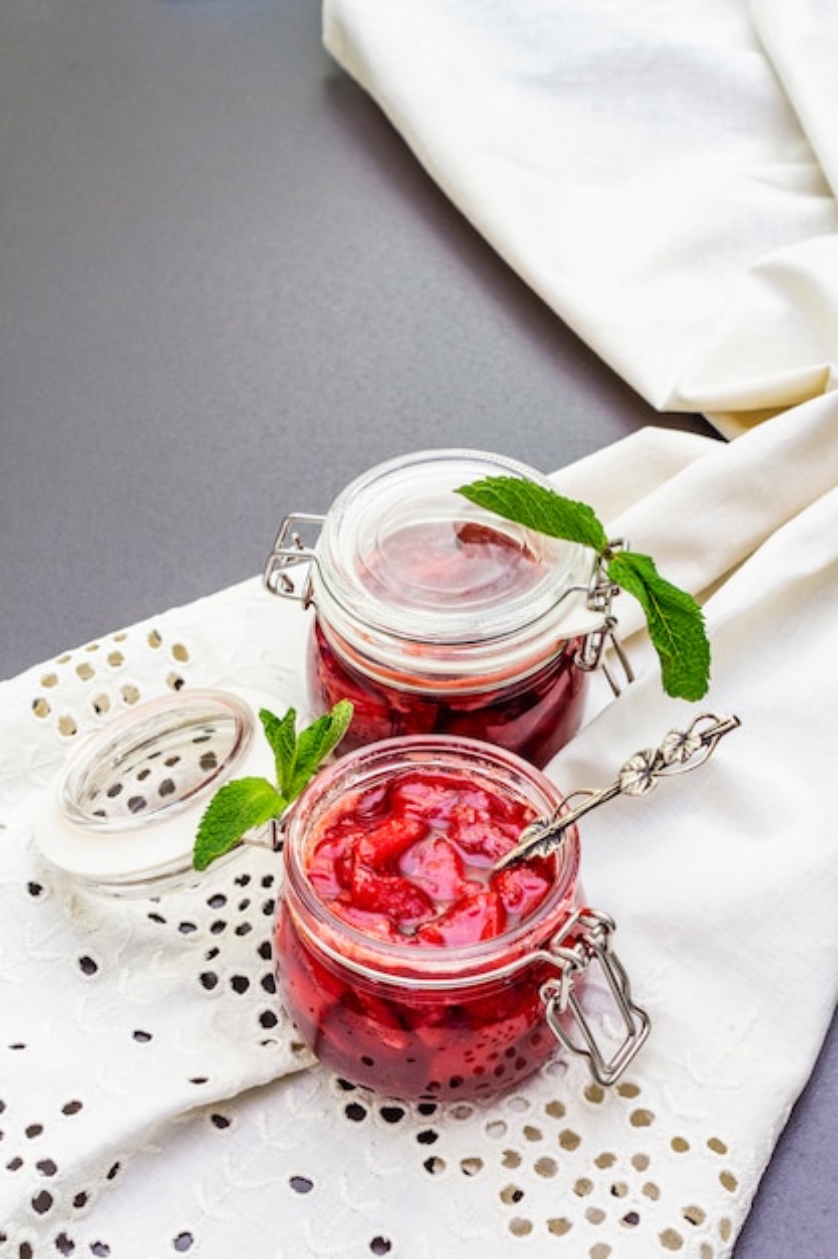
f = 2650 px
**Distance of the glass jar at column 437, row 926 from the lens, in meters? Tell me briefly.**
The depth is 0.74 m.

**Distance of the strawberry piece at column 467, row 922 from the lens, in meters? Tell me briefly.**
The depth is 0.74 m.

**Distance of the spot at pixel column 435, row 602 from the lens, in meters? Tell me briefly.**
The depth is 0.81 m.

